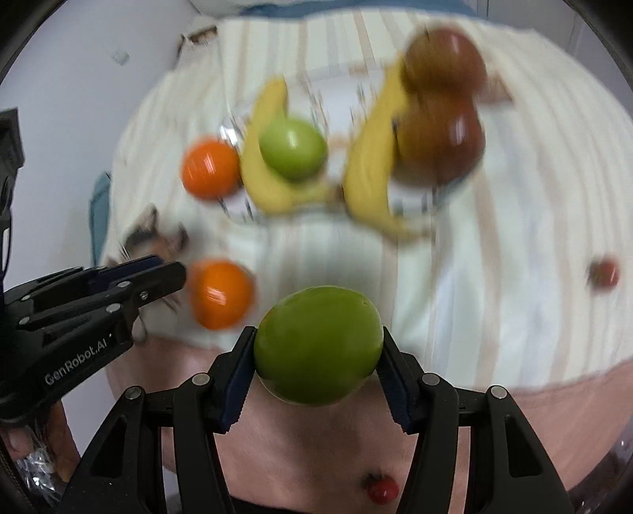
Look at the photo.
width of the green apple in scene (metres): 0.052
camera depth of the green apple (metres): 0.082
